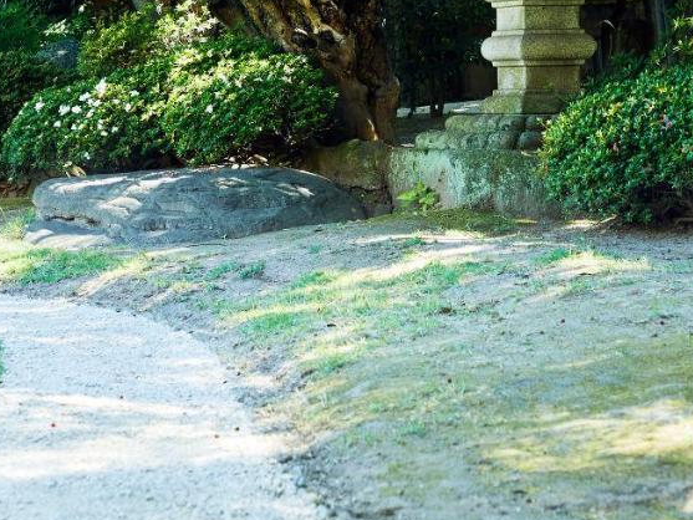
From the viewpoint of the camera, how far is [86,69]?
14.2m

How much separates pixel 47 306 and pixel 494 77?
8865 mm

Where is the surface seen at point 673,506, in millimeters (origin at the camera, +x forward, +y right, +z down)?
(4656, 1022, 770)

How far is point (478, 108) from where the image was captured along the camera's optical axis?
11527 millimetres

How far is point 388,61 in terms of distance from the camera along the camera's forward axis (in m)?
13.3

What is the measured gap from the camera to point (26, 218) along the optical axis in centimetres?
1227

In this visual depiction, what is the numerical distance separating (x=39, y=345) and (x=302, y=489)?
3.01 m

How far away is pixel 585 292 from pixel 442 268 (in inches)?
51.3

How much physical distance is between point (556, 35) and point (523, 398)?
5796 millimetres

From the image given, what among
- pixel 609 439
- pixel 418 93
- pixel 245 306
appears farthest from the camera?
pixel 418 93

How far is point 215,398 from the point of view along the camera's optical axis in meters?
6.65

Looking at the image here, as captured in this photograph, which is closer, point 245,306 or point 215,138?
point 245,306

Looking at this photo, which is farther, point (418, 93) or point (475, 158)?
point (418, 93)

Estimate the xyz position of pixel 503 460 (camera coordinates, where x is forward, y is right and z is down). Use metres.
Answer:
(5.22, 0.55, 0.70)

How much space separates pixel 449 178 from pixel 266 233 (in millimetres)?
1454

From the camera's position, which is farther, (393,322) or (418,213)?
(418,213)

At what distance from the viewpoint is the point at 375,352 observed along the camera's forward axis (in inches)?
273

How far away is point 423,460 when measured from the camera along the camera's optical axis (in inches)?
209

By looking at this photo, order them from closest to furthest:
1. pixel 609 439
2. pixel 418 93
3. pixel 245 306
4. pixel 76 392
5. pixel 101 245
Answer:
pixel 609 439
pixel 76 392
pixel 245 306
pixel 101 245
pixel 418 93

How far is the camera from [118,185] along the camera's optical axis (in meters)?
11.6

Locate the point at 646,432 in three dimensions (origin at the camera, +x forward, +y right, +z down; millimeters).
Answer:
(5290, 1067, 612)

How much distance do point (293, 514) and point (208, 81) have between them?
8.11 m

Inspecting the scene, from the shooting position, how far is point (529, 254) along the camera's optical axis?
28.8 ft
